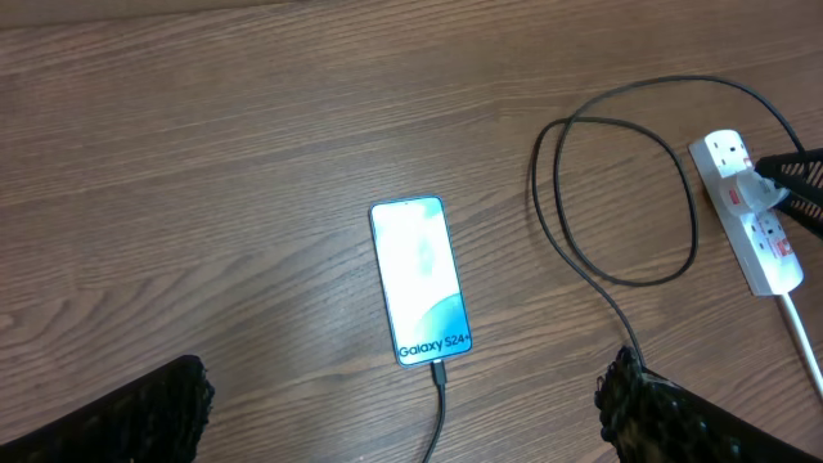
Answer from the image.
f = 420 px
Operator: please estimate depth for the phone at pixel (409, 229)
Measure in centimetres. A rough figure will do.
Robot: 41
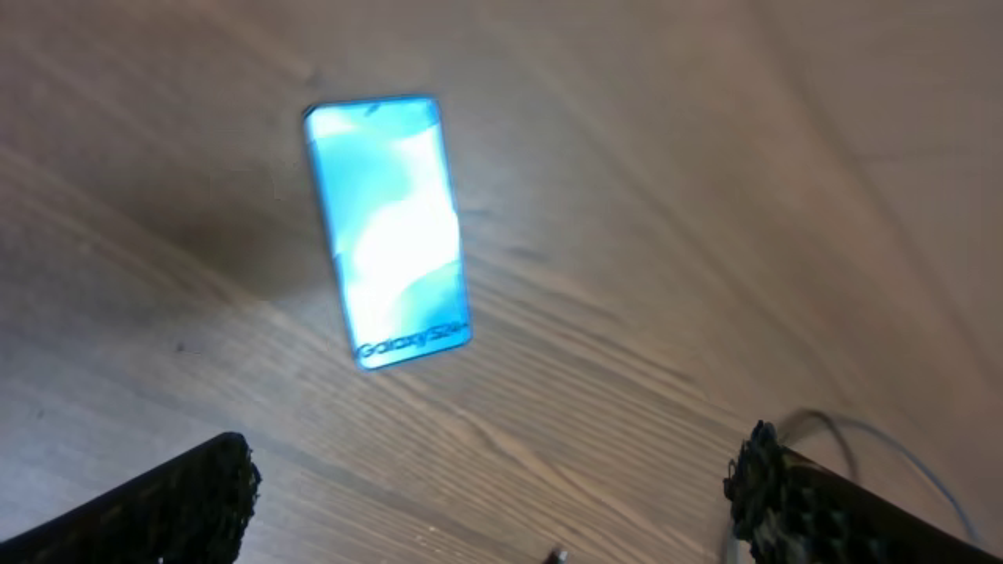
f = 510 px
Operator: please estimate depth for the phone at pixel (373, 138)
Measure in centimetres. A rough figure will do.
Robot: 29
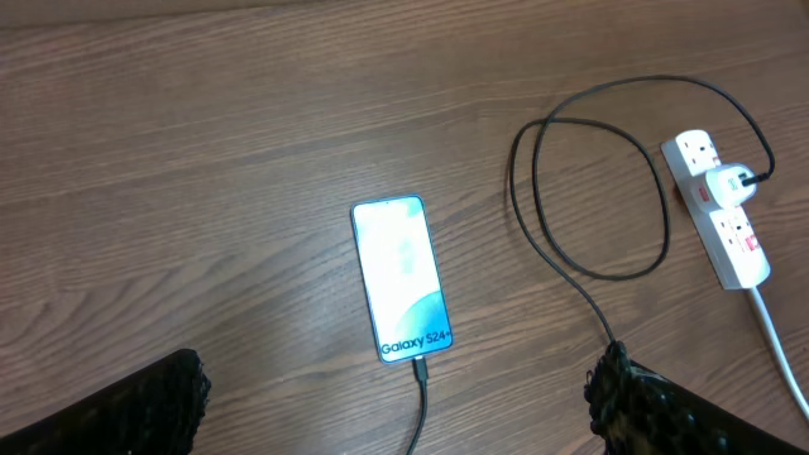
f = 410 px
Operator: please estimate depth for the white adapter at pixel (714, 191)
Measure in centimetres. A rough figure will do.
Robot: 48
